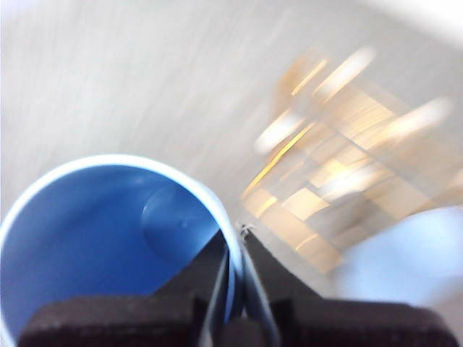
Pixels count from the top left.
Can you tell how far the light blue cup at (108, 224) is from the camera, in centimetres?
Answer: 16.8
